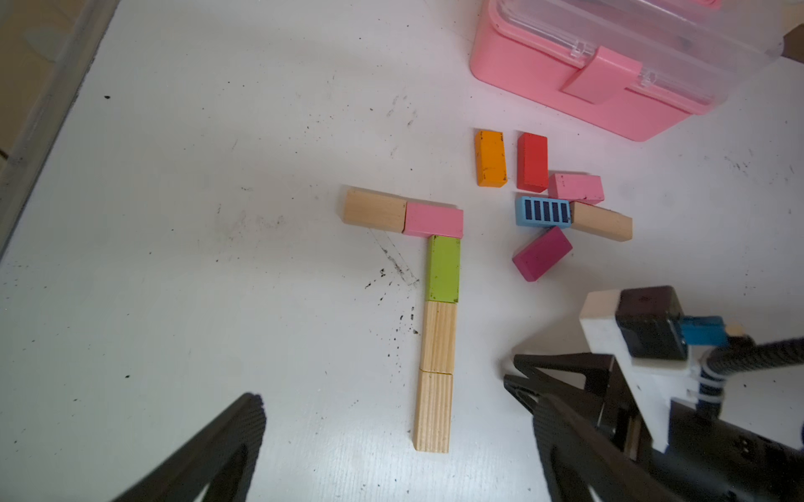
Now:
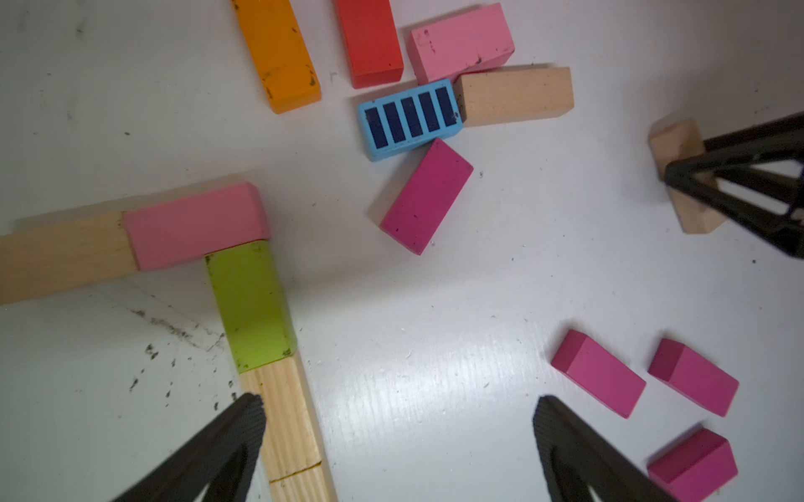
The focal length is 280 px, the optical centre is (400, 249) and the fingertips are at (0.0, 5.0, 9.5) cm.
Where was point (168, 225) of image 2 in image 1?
[423, 215]
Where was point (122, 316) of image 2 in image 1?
[377, 248]
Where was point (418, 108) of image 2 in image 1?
[550, 208]
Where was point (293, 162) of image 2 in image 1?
[478, 210]
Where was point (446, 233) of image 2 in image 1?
[545, 278]
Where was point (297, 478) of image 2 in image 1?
[438, 376]
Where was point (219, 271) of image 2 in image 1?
[437, 245]
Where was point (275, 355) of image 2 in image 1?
[449, 299]
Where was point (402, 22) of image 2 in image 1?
[550, 168]
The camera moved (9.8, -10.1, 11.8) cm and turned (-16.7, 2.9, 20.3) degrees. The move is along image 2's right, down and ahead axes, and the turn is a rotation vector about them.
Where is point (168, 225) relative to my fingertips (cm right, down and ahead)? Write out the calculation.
Same point in image 1: (423, 215)
Lens distortion: small
Without the rotation = (423, 215) rotated by (16.7, -2.9, -20.3) degrees = (381, 124)
Parallax in x = 381 - 168 = 213 px
Pixels from centre = 381 - 400 = -19 px
Depth = (focal length * move right - pixels from centre * move ahead) / parallax = (280 * 9.8 - (-19) * 11.8) / 213 = (2744 - (-224.2)) / 213 = 2968.2 / 213 = 13.9 cm
Right of the camera = (x - centre x) * depth / focal length = (168 - 400) * 13.9 / 280 = -11.5 cm
Down from the camera = (y - centre y) * depth / focal length = (225 - 249) * 13.9 / 280 = -1.2 cm
From the fingertips = (right, down, depth) - fingertips = (-11.5, -1.2, 13.9) - (0.0, 5.0, 9.5) = (-11.5, -6.2, 4.4) cm
Would the fingertips close on that exact spot? no
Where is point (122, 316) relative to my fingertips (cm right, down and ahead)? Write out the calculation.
Same point in image 1: (377, 248)
Lens distortion: small
Without the rotation = (377, 248) rotated by (16.7, -2.9, -20.3) degrees = (348, 177)
Parallax in x = 348 - 122 = 226 px
Pixels from centre = 348 - 400 = -52 px
Depth = (focal length * move right - pixels from centre * move ahead) / parallax = (280 * 9.8 - (-52) * 11.8) / 226 = (2744 - (-613.6)) / 226 = 3357.6 / 226 = 14.9 cm
Right of the camera: about -14.8 cm
Down from the camera: about 3.3 cm
From the fingertips = (right, down, depth) - fingertips = (-14.8, 3.3, 14.9) - (0.0, 5.0, 9.5) = (-14.8, -1.7, 5.4) cm
Would the fingertips close on that exact spot? no
